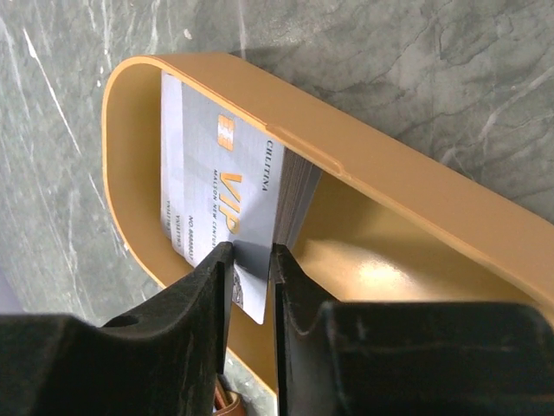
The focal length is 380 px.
the spot at <44, 114> camera depth: 297 mm
more remote of the spot at <168, 173> and the spot at <387, 25>: the spot at <168, 173>
greater camera distance (the spot at <116, 132>, the spot at <397, 187>): the spot at <116, 132>
camera-to-spot at <112, 139> distance: 161 mm
the spot at <293, 280> camera distance: 105 mm
distance between the spot at <116, 132> and the spot at <112, 139>: 4 mm
